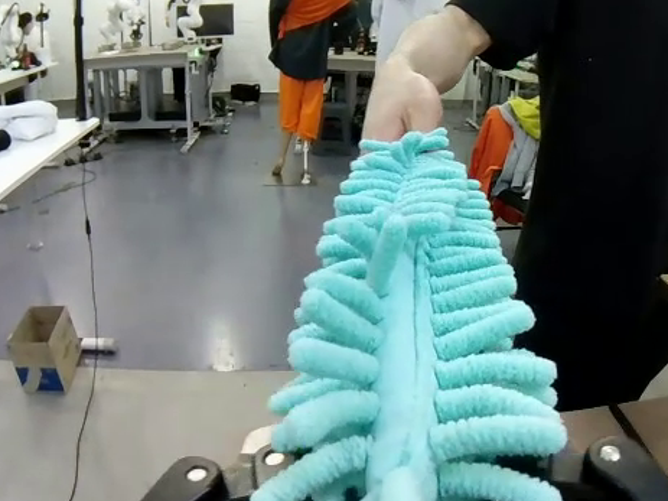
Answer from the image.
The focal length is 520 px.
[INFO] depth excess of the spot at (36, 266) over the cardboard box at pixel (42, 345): 0.85 m
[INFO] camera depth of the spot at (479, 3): 0.56 m
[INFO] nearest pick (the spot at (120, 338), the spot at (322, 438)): The spot at (322, 438)
